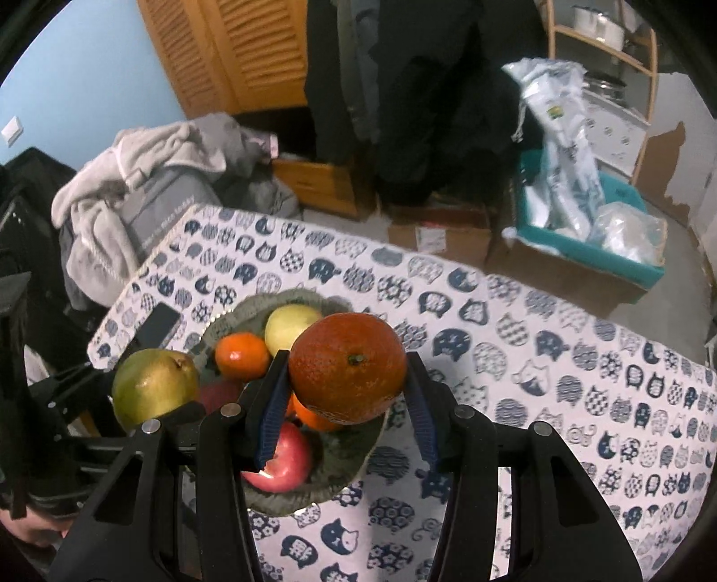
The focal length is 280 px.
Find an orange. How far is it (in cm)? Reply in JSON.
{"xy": [347, 364], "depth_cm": 9.1}
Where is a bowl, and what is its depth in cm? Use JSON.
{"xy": [342, 451], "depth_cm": 23.5}
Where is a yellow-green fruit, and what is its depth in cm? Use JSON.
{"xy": [287, 322], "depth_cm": 26.5}
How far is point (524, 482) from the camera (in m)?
0.05
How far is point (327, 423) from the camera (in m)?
0.22
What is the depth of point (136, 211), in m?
0.43
